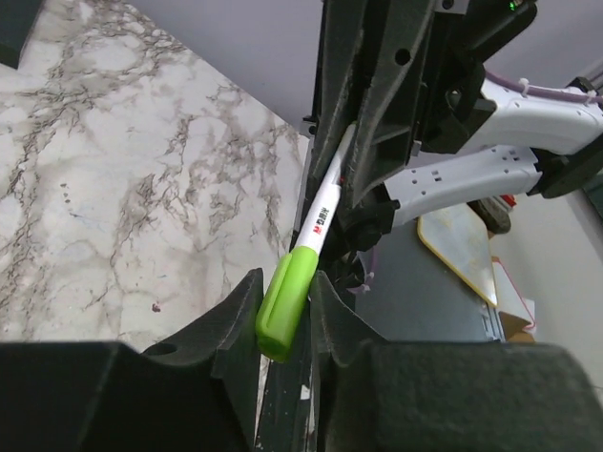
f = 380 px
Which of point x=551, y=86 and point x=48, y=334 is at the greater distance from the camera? Point x=551, y=86 is farther.
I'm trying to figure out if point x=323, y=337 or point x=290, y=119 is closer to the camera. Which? Point x=323, y=337 is closest.
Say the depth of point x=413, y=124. 213 mm or so.
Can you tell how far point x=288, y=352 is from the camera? Close to 115 mm.
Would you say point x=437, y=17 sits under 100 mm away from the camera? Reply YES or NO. NO
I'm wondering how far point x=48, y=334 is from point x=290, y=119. 577 mm or so.
